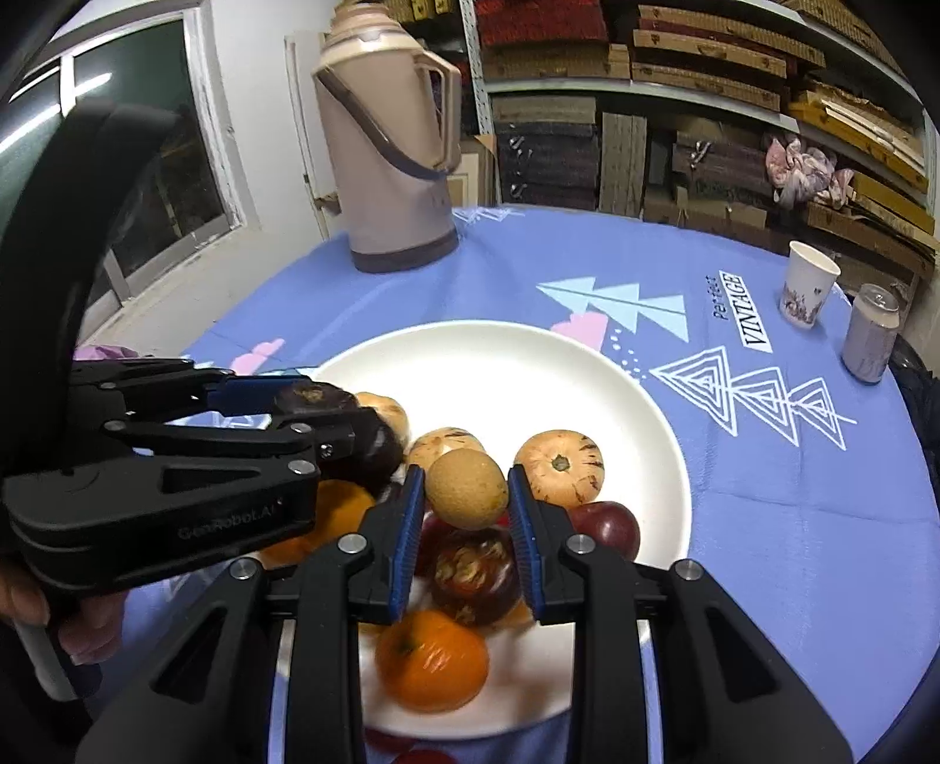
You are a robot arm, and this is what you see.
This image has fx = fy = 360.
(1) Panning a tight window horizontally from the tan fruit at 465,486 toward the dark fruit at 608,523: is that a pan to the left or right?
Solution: right
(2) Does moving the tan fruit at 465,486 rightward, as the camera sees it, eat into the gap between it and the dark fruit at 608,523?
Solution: yes
